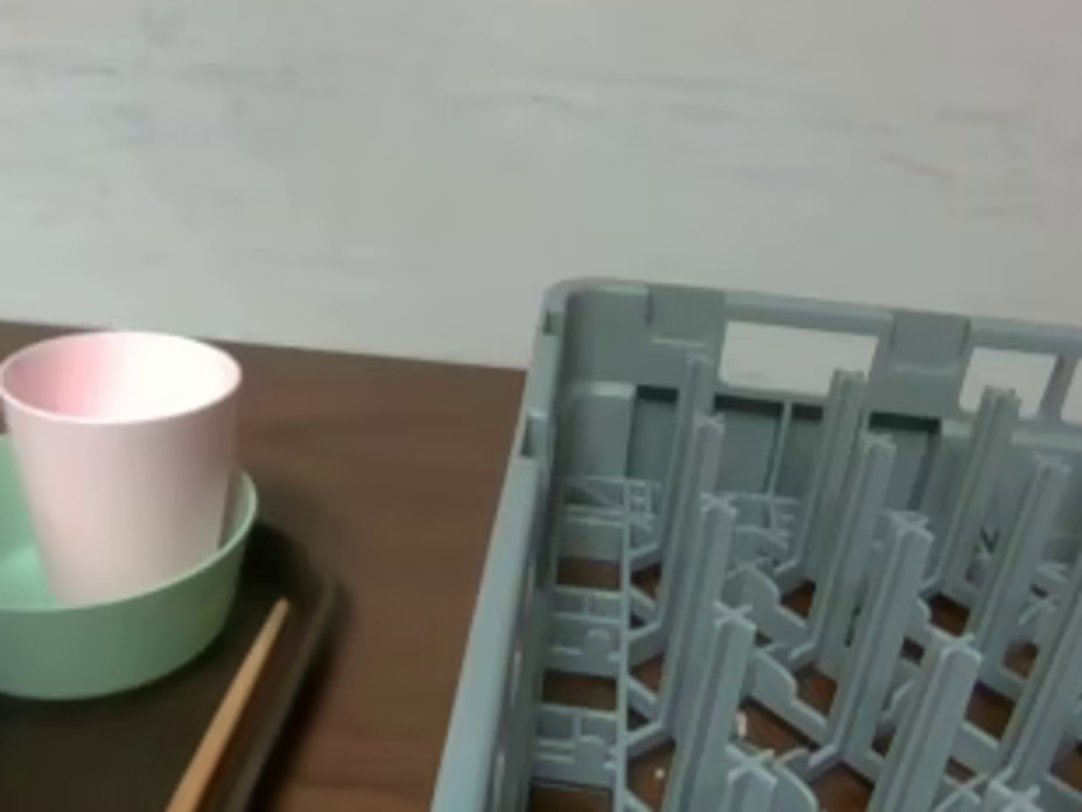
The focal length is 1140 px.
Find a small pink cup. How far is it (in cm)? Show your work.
Position in the image: (113, 453)
Endpoints: (22, 485), (232, 430)
Span in the image = √((232 - 22)² + (485 - 430)²) = 217 px
Physical span ≈ 6.6 cm
Distance = focal length × physical span / span in the image = 1140 × 6.6 / 217 = 34.7 cm
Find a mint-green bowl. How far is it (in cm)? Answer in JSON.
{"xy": [36, 649], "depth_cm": 33.5}
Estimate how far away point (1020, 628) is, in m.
0.407
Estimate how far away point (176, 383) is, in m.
0.382
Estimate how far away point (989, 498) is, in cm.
42.8
